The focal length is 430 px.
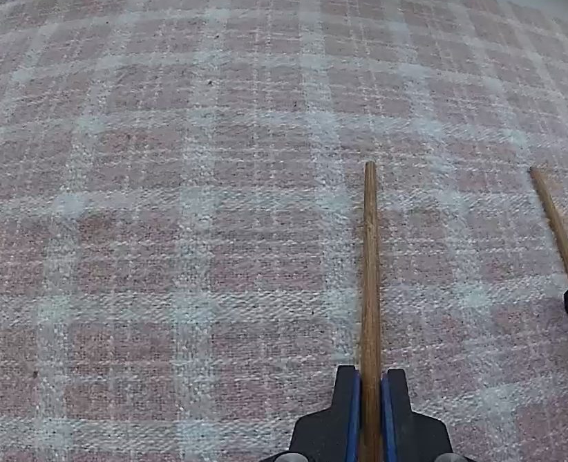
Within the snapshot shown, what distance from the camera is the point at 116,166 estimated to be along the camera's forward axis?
154 mm

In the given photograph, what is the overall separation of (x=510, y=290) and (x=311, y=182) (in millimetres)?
87

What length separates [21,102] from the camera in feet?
0.55

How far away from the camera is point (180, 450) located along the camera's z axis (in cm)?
11.0

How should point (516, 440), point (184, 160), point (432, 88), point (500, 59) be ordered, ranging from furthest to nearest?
point (500, 59) > point (432, 88) > point (184, 160) > point (516, 440)

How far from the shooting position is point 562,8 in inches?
11.46

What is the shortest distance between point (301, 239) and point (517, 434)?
0.10 metres

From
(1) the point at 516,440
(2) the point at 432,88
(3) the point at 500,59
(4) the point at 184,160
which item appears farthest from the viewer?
(3) the point at 500,59

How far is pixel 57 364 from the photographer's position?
118 mm

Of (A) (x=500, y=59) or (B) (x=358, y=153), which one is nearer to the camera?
(B) (x=358, y=153)

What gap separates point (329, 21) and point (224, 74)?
7.1cm

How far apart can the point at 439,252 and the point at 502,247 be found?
0.095 feet

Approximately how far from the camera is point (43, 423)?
0.11 meters

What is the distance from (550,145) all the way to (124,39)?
0.22m

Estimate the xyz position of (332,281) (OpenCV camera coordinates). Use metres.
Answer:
(0.016, 0.017, 0.140)

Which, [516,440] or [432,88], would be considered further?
[432,88]

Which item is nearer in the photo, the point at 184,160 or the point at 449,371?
the point at 449,371

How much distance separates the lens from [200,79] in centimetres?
17.9

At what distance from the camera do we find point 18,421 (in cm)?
10.8

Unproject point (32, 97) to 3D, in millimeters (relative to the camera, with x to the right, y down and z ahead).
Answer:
(-120, -64, 168)

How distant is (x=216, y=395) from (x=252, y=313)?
0.03 m

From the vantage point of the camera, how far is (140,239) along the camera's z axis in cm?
14.1

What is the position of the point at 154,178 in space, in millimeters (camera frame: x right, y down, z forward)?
(-48, -20, 152)
